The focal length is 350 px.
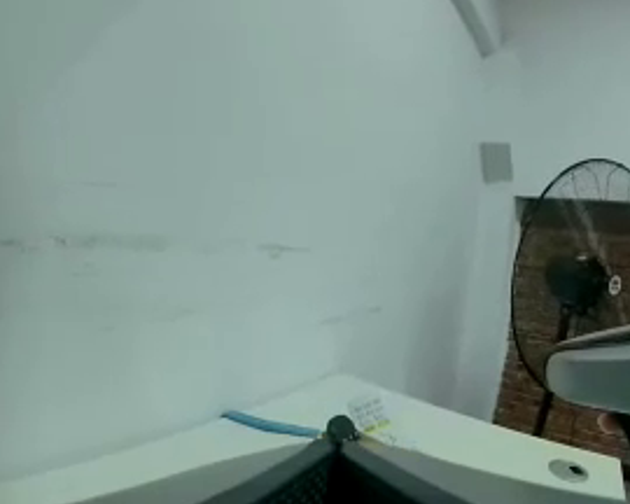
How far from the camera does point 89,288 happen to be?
1.214ft

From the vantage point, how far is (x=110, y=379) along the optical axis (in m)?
0.39

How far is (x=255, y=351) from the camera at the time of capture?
1.902ft

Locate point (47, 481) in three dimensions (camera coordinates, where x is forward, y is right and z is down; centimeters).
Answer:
(30.2, -31.2, 25.7)

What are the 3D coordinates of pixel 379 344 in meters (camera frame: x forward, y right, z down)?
(0.929, 0.175, 0.252)

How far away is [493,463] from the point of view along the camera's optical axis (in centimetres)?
43.7

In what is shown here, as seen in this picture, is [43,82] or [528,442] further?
[528,442]

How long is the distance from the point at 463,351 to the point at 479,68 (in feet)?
4.58

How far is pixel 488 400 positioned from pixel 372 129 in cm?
163.3

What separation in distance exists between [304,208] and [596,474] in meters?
0.66

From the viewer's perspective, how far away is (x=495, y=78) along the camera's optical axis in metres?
1.55

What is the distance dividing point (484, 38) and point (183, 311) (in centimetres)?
171.9

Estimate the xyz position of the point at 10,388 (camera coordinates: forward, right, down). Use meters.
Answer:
(0.297, -0.331, 0.140)

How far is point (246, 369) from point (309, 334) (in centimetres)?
16.6

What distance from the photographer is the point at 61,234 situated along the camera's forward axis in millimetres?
344

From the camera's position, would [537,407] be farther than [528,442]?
Yes

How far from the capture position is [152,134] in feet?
1.37

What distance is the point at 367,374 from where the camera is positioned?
89.3cm

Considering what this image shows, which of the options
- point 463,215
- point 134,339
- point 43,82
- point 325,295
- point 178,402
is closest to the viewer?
point 43,82

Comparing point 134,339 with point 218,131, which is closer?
point 134,339

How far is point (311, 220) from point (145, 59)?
1.266ft

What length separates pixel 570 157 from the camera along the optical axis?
4.678ft

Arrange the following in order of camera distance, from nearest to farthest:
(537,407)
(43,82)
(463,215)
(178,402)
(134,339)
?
(43,82) < (134,339) < (178,402) < (463,215) < (537,407)
